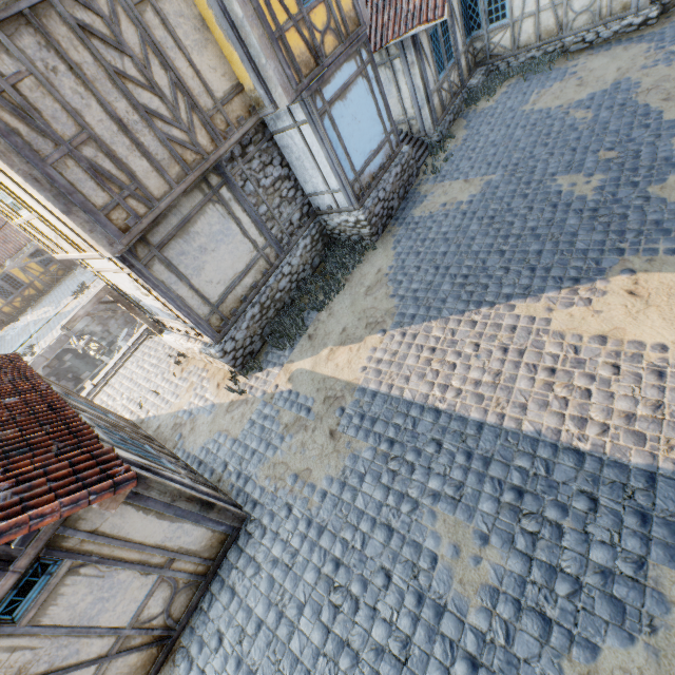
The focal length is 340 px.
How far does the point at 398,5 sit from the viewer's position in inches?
370

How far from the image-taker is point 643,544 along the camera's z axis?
3.77 metres

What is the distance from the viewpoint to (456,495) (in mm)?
4902

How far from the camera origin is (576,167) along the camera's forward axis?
26.1ft

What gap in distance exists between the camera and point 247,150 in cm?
820

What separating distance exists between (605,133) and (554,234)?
3.68 m

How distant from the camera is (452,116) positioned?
1205 cm

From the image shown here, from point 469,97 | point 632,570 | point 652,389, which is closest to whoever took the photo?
point 632,570

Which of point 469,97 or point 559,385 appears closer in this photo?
point 559,385

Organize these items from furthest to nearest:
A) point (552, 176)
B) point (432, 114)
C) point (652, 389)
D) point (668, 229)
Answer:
1. point (432, 114)
2. point (552, 176)
3. point (668, 229)
4. point (652, 389)

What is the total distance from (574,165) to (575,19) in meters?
7.28

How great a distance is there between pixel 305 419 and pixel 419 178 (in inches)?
336

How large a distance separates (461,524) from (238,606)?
146 inches

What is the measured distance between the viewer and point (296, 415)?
7160 millimetres

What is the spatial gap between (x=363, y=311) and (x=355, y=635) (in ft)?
19.4

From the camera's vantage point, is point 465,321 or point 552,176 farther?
point 552,176

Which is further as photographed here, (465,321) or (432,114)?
(432,114)

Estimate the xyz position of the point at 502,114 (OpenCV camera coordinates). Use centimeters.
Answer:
(539, -729, 1102)

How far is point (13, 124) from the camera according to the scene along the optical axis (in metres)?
4.74

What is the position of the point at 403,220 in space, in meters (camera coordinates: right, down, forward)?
(1.92, -3.39, 9.82)

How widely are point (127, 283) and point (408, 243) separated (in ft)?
23.1

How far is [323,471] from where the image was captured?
6074 mm

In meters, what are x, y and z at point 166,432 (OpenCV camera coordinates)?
(-4.45, 2.48, 8.76)
